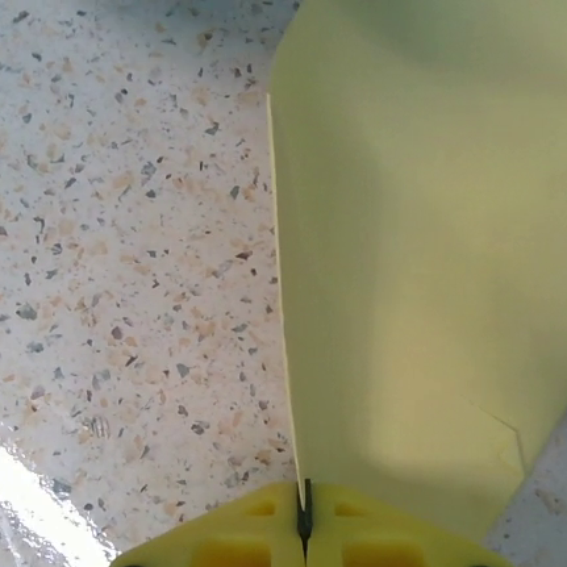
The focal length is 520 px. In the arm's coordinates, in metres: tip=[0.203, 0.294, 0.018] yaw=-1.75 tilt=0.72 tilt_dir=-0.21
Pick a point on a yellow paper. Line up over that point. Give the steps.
Yellow paper: at (491, 163)
Spot straight below the gripper: (305, 507)
Gap right in the image: about 0.041 m
Gap up in the image: about 0.071 m
Image right, in the arm's axes = (cos(yaw), sin(yaw)) = (cos(-1.75), sin(-1.75)) = (-0.178, -0.984)
Image up, in the arm's axes = (-sin(yaw), cos(yaw)) = (0.984, -0.178)
Move = gap right * image right + gap up * image up = 0.041 * (-0.178, -0.984) + 0.071 * (0.984, -0.178) = (0.063, -0.053) m
New position = tip + move = (0.203, 0.294) + (0.063, -0.053) = (0.266, 0.241) m
Distance to move = sqrt(0.063^2 + (-0.053)^2) = 0.082 m
Lined up before moving (within 0.02 m)? 0.082 >= 0.02, so no
